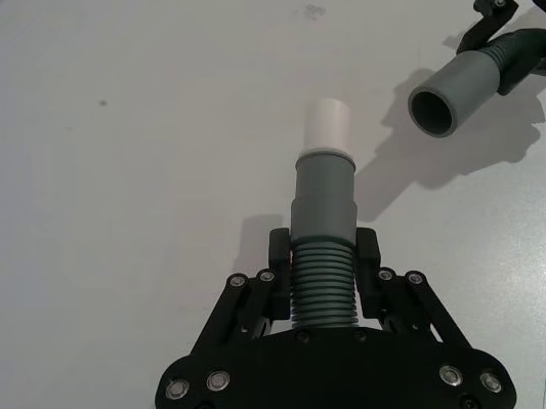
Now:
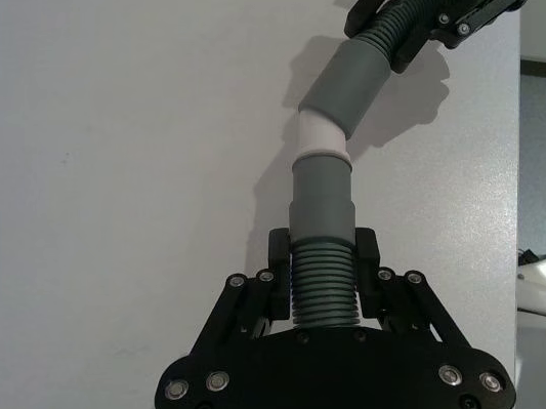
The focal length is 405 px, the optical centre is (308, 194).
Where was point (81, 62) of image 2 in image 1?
[183, 63]
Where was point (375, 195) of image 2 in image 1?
[423, 200]
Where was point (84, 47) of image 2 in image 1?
[187, 52]
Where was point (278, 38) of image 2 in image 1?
[350, 60]
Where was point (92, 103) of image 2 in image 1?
[188, 96]
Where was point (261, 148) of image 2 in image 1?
hidden
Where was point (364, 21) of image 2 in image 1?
moved
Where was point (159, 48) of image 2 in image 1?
[247, 58]
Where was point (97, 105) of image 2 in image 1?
[192, 98]
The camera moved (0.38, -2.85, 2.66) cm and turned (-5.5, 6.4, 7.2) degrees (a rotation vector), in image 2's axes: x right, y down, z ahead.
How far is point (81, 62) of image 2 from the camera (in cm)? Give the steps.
Match in image 1: (183, 63)
Lens distortion: small
Without the rotation = (183, 63) rotated by (5.5, -6.4, -7.2) degrees = (106, 33)
Shift in y = 33 - 62 = -29 px
Pixels from centre = 33 - 194 = -161 px
Depth = (focal length × move down - pixels from centre × move ahead) / shift = (405 × (-2.85) - (-161) × 2.66) / (-29) = (-1154.25 - (-428.26)) / (-29) = -725.99 / (-29) = 25.0 cm
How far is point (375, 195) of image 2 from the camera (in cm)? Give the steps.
Match in image 1: (423, 200)
Lens distortion: small
Without the rotation = (423, 200) rotated by (5.5, -6.4, -7.2) degrees = (373, 150)
Shift in y = 150 - 195 = -45 px
Pixels from centre = 150 - 194 = -44 px
Depth = (focal length × move down - pixels from centre × move ahead) / shift = (405 × (-2.85) - (-44) × 2.66) / (-45) = (-1154.25 - (-117.04)) / (-45) = -1037.21 / (-45) = 23.0 cm
